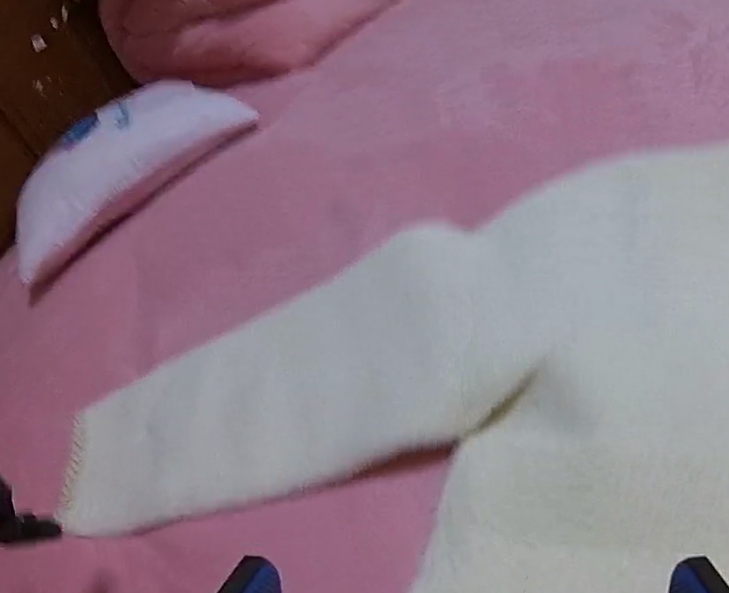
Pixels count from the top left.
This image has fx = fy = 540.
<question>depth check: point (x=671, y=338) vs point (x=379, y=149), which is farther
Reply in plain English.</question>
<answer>Looking at point (x=671, y=338) and point (x=379, y=149), the one further back is point (x=379, y=149).</answer>
